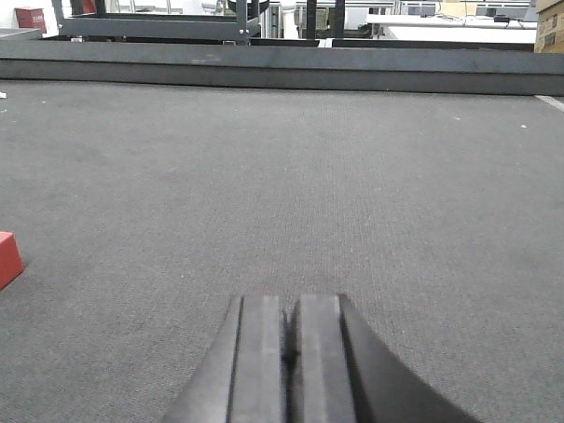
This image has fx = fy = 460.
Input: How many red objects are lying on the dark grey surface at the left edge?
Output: One.
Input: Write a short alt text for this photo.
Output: Gripper over a mostly empty dark grey surface.
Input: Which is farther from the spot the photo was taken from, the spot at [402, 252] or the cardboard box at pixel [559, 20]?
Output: cardboard box at pixel [559, 20]
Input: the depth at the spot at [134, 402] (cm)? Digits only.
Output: 25.6
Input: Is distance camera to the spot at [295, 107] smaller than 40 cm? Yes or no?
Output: No
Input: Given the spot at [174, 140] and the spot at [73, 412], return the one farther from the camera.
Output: spot at [174, 140]
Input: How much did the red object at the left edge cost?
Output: The photo can't show its price.
